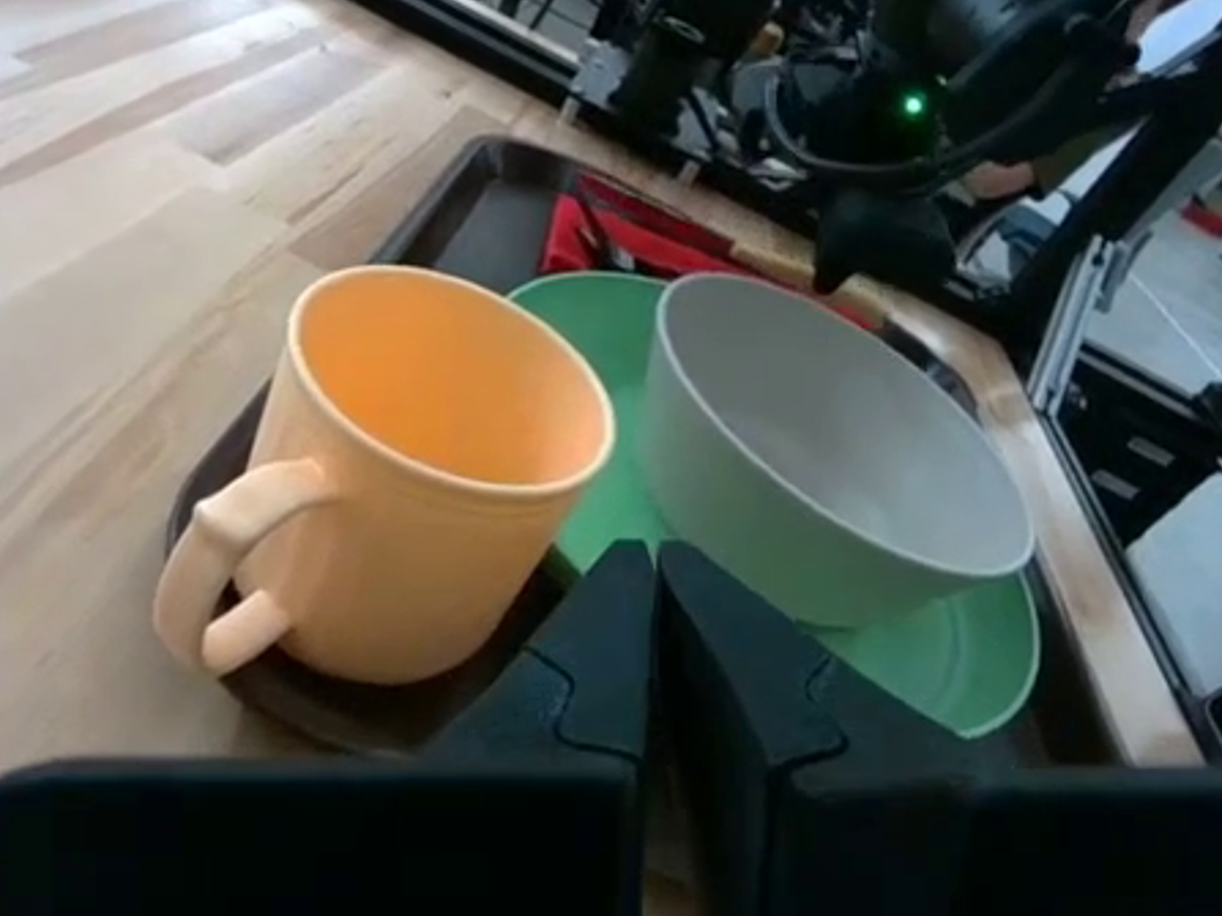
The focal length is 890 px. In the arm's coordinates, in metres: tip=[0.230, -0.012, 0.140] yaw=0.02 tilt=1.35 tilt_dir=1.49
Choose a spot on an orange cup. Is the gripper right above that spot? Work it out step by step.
Orange cup: pixel (433, 438)
Spot straight below the gripper: below the image
Gap right in the image: about -0.019 m
Gap up in the image: about 0.156 m
Image right, in the arm's axes = (cos(yaw), sin(yaw)) = (cos(0.02), sin(0.02)) = (1.000, 0.020)
Image up, in the arm's axes = (-sin(yaw), cos(yaw)) = (-0.020, 1.000)
Move = gap right * image right + gap up * image up = -0.019 * (1.000, 0.020) + 0.156 * (-0.020, 1.000) = (-0.022, 0.156) m
Goal = tip + move = (0.230, -0.012) + (-0.022, 0.156) = (0.208, 0.144) m
Length of the move = sqrt((-0.022)^2 + 0.156^2) = 0.158 m
Lined up (within 0.02 m)? 0.158 >= 0.02, so no
